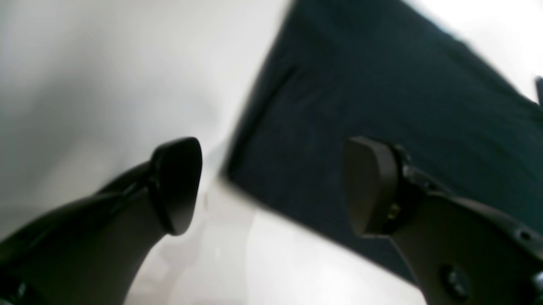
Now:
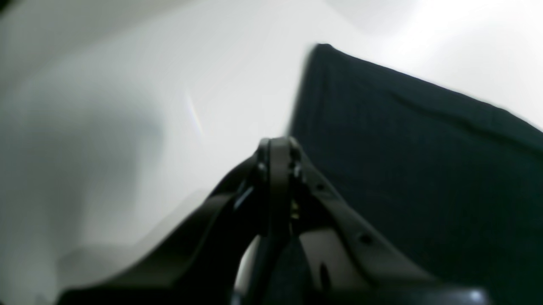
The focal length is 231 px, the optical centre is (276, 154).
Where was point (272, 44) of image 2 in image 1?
[246, 15]
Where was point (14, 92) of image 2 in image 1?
out of view
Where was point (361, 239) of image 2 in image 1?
on the gripper
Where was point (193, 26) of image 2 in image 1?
out of view
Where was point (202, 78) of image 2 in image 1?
[150, 31]
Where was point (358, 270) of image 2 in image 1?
on the gripper
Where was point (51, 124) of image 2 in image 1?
out of view
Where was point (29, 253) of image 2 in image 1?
out of view
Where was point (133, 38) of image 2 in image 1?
out of view
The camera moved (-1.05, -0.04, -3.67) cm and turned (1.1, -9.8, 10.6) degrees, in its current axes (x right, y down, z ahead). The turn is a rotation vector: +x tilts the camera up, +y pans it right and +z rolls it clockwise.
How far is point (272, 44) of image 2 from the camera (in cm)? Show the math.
In image 1: (246, 15)
Lens distortion: small
Without the rotation = (246, 15) rotated by (-1.1, 9.8, -10.6) degrees = (262, 27)
Parallax in y = 27 - 44 = -17 px
Pixels from centre = 27 - 154 = -127 px
Depth = (focal length × move down - pixels from centre × move ahead) / parallax = (231 × (-0.04) - (-127) × (-3.67)) / (-17) = (-9.24 - 466.09) / (-17) = -475.33 / (-17) = 28.0 cm
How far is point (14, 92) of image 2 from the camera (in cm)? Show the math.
In image 1: out of view, so can't triangulate
Depth by eye ≈ 23.7 cm
